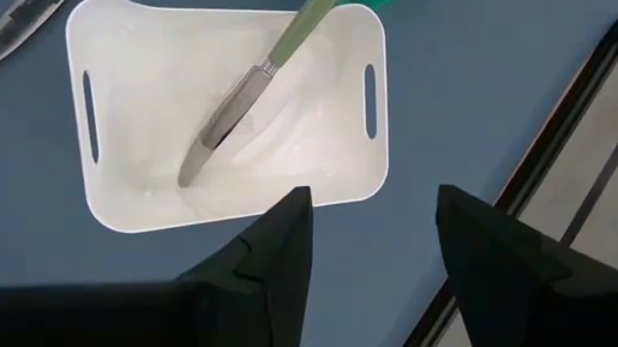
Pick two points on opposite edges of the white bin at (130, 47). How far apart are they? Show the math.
Actual size ≈ 19.5 cm
Opposite edges: (75, 115), (386, 106)
Size in pixels = √((386 − 75)² + (115 − 106)²) = 311 px
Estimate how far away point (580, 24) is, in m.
0.447
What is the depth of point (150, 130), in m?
0.298
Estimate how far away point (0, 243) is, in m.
0.277
